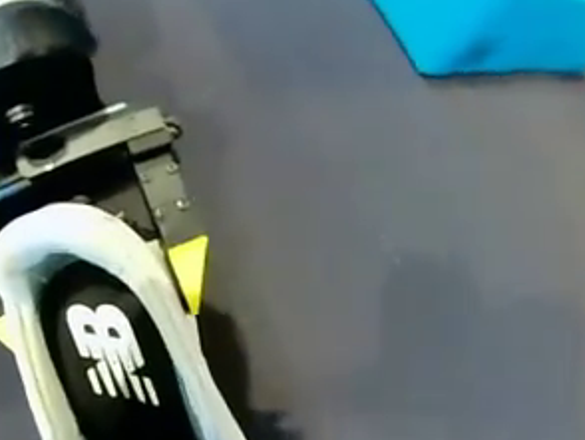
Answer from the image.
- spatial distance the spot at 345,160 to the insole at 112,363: 195 millimetres.
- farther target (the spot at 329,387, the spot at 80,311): The spot at 329,387.
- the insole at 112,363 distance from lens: 180 millimetres.
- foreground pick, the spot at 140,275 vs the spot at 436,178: The spot at 140,275.
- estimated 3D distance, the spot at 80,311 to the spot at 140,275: 65 millimetres.
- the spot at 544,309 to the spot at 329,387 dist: 210 millimetres.
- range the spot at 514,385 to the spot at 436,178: 170 millimetres.
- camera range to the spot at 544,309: 310 millimetres.
